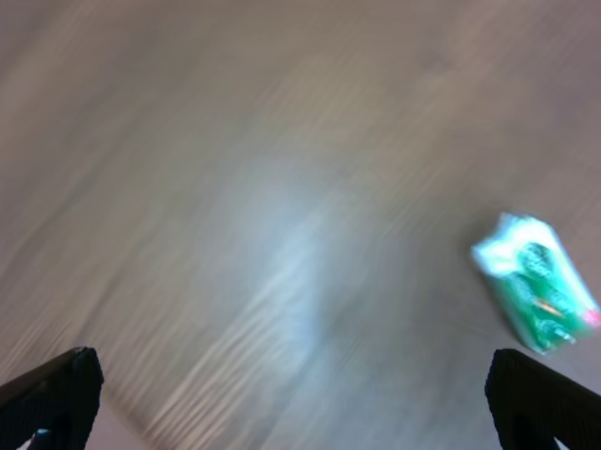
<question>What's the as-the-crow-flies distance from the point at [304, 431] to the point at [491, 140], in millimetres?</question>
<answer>297 millimetres</answer>
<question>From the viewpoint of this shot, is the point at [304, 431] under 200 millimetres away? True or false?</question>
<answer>false</answer>
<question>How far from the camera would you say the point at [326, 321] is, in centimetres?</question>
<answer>35.4 centimetres</answer>
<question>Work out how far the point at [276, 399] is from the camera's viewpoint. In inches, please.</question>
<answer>13.8 inches</answer>
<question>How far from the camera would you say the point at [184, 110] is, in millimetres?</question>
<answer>396 millimetres</answer>
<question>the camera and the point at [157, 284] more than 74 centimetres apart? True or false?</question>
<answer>false</answer>
